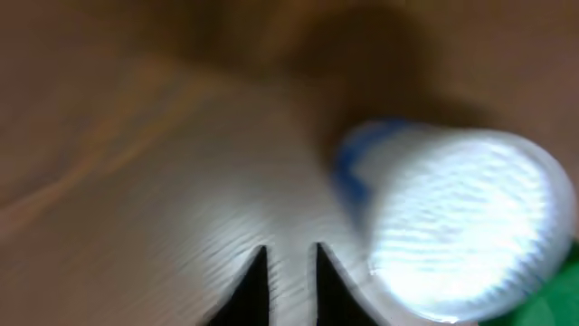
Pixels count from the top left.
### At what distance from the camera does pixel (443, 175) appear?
10.8 centimetres

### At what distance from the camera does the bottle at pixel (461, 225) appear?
11.4 centimetres

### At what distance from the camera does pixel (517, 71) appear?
18.4 centimetres

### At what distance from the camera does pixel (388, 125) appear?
16.9 centimetres

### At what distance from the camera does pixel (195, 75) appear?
16.4 centimetres

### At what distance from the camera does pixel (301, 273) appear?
20.3 centimetres

